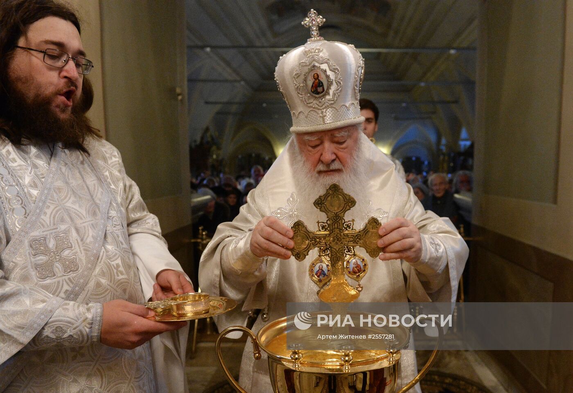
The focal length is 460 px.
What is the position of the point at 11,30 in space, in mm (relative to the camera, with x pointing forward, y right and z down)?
(1386, -824, -497)

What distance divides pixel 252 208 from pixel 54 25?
0.96 meters

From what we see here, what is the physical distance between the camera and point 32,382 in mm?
1333

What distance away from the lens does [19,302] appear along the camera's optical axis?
3.95 ft

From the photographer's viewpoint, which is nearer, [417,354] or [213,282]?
[213,282]

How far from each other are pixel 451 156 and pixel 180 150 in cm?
277

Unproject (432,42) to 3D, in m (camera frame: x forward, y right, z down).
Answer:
(4.88, 1.54, -1.63)

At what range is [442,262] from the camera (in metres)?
1.52

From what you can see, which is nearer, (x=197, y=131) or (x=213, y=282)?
(x=213, y=282)

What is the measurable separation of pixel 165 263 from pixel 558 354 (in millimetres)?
2685

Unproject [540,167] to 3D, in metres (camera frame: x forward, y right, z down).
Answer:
(3.37, 1.85, -0.22)

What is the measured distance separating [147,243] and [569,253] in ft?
8.23

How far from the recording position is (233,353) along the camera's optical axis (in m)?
4.64

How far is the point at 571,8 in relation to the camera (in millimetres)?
2779

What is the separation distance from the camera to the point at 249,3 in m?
4.74

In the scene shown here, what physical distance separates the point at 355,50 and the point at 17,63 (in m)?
1.20

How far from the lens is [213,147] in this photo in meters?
4.65

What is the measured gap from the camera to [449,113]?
4797mm

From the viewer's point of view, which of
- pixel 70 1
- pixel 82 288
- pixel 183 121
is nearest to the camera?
pixel 82 288

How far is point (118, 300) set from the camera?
1303mm

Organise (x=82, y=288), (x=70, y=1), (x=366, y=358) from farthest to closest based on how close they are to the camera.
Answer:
(x=70, y=1), (x=82, y=288), (x=366, y=358)

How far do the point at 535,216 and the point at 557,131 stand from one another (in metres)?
0.67

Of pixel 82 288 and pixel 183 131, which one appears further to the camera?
pixel 183 131
